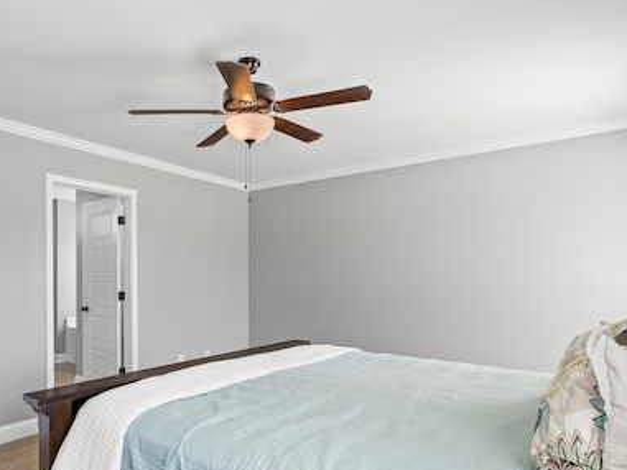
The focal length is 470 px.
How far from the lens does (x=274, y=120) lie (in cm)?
264

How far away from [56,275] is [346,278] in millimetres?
4064

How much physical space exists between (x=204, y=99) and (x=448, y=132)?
2054 millimetres

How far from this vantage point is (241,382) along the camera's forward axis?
2.29m

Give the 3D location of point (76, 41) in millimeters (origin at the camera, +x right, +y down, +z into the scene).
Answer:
(-1206, -979, 2306)

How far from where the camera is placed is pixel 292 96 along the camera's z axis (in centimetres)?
315

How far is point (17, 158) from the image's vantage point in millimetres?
3396

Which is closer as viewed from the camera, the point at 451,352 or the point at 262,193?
the point at 451,352

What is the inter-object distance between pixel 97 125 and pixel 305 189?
251cm

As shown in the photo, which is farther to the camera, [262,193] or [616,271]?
[262,193]

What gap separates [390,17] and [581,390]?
1767 millimetres

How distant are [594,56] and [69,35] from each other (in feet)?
9.10

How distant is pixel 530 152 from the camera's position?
4.36 metres

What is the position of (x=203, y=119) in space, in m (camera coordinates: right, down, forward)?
(-0.83, -0.85, 3.49)

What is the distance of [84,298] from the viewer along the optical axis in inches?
191

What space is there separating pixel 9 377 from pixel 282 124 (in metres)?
2.72

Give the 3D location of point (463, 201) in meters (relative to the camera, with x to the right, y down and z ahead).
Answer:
(1.30, -0.29, 4.61)

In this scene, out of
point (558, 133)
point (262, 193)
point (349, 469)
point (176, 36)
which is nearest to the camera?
point (349, 469)

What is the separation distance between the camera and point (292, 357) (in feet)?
9.38

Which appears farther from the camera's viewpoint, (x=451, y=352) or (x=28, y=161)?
(x=451, y=352)

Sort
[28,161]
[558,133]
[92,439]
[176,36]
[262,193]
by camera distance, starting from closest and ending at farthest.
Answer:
1. [92,439]
2. [176,36]
3. [28,161]
4. [558,133]
5. [262,193]

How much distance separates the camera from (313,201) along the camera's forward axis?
5.39 meters

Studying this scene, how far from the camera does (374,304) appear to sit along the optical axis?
4956mm
